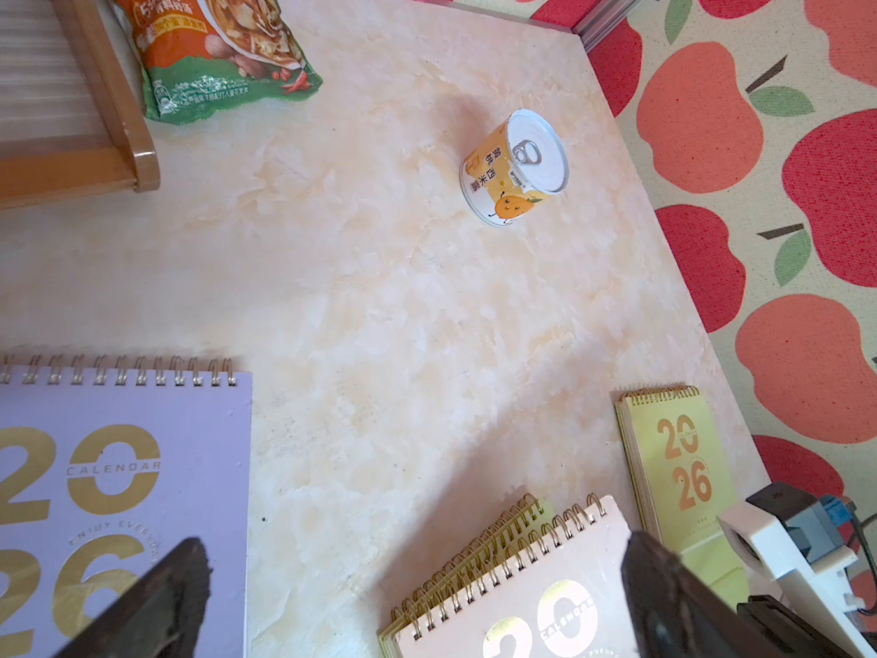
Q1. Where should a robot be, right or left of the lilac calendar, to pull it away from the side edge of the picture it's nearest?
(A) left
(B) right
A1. B

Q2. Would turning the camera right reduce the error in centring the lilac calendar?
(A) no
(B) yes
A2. A

